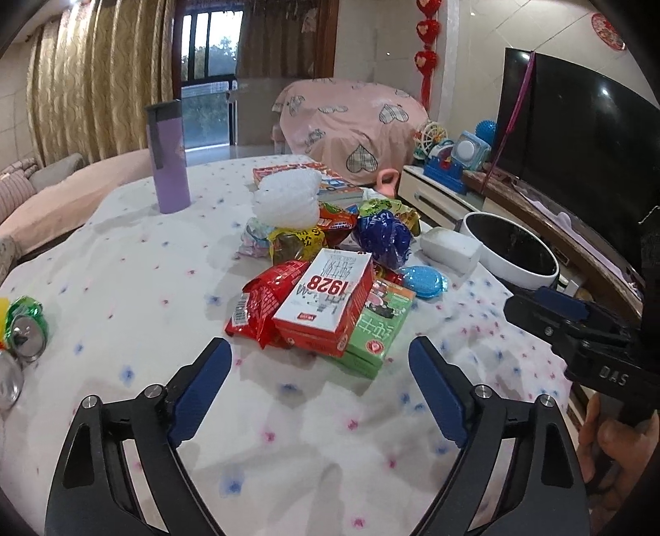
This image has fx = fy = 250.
The distance between the lens and the green carton near (x=376, y=325) is 19.7 centimetres.
In this photo, of the blue wrapper near (x=385, y=239) and the red wrapper near (x=264, y=305), the more distant one is the blue wrapper.
As for the spot at pixel (x=345, y=401) and the spot at pixel (x=214, y=81), the farther away is the spot at pixel (x=214, y=81).
The image puts the spot at pixel (x=396, y=259) at a depth of 23.4 centimetres.
The estimated distance from the black liner near (x=511, y=251) to the red wrapper near (x=264, y=305) is 49.4 centimetres.
A straight line from the blue wrapper near (x=385, y=239) to the green carton near (x=376, y=325) would be 8.9 centimetres long.
The black liner near (x=511, y=251) lies at roughly 40.9 centimetres from the camera.
Measured from the camera, the purple tumbler near (x=167, y=157) is 32.4 centimetres away.
